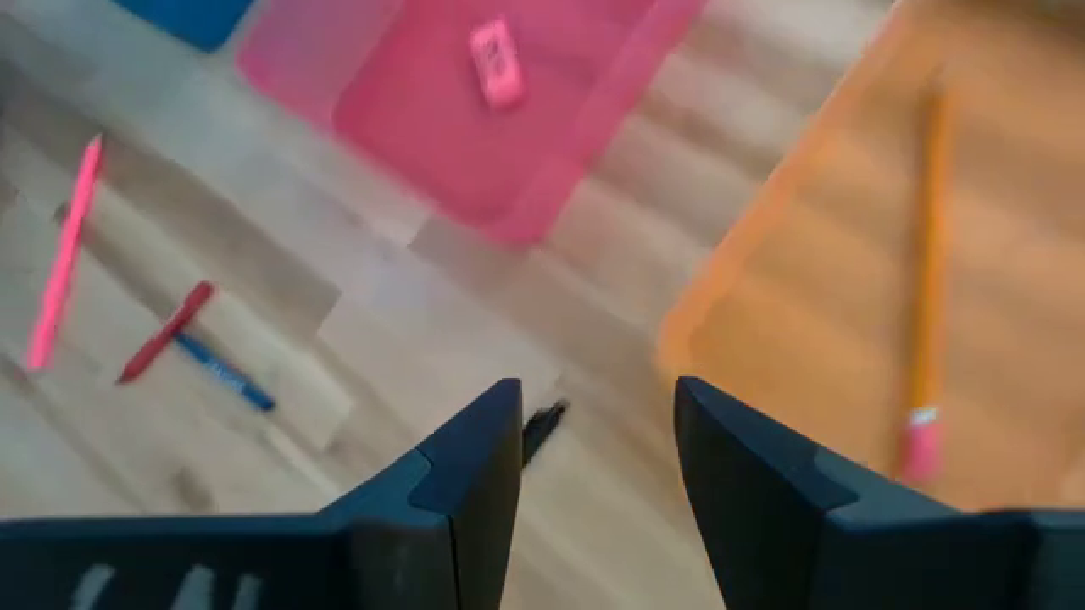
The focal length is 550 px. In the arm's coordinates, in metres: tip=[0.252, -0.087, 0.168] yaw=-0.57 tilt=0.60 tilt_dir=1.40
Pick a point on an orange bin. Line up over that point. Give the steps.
Orange bin: at (789, 321)
Where the gripper would land: (664, 407)
Error right in the picture ≈ 0.062 m
Error up in the picture ≈ 0.044 m
Picture right, in the arm's axes = (cos(yaw), sin(yaw)) = (cos(-0.57), sin(-0.57)) = (0.842, -0.540)
Picture up, in the arm's axes = (-sin(yaw), cos(yaw)) = (0.540, 0.842)
Move = error right × picture right + error up × picture up = 0.062 × (0.842, -0.540) + 0.044 × (0.540, 0.842) = (0.076, 0.004) m
Target = tip + move = (0.252, -0.087) + (0.076, 0.004) = (0.328, -0.083) m
Length of the move = √(0.076² + 0.004²) = 0.076 m
Already lined up (within 0.02 m)? 0.076 ≥ 0.02, so no
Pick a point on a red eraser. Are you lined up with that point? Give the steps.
Red eraser: at (492, 39)
Where the gripper would land: (664, 407)
Error right in the picture ≈ -0.093 m
Error up in the picture ≈ 0.216 m
Picture right, in the arm's axes = (cos(yaw), sin(yaw)) = (cos(-0.57), sin(-0.57)) = (0.842, -0.540)
Picture up, in the arm's axes = (-sin(yaw), cos(yaw)) = (0.540, 0.842)
Move = error right × picture right + error up × picture up = -0.093 × (0.842, -0.540) + 0.216 × (0.540, 0.842) = (0.038, 0.232) m
Target = tip + move = (0.252, -0.087) + (0.038, 0.232) = (0.290, 0.145) m
Length of the move = √(0.038² + 0.232²) = 0.235 m
Lined up (within 0.02 m)? 0.235 ≥ 0.02, so no
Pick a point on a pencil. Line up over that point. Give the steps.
Pencil: at (43, 338)
Where the gripper would land: (664, 407)
Error right in the picture ≈ -0.412 m
Error up in the picture ≈ 0.045 m
Picture right, in the arm's axes = (cos(yaw), sin(yaw)) = (cos(-0.57), sin(-0.57)) = (0.842, -0.540)
Picture up, in the arm's axes = (-sin(yaw), cos(yaw)) = (0.540, 0.842)
Move = error right × picture right + error up × picture up = -0.412 × (0.842, -0.540) + 0.045 × (0.540, 0.842) = (-0.323, 0.260) m
Target = tip + move = (0.252, -0.087) + (-0.323, 0.260) = (-0.071, 0.173) m
Length of the move = √((-0.323)² + 0.260²) = 0.415 m
Already lined up (within 0.02 m)? 0.415 ≥ 0.02, so no
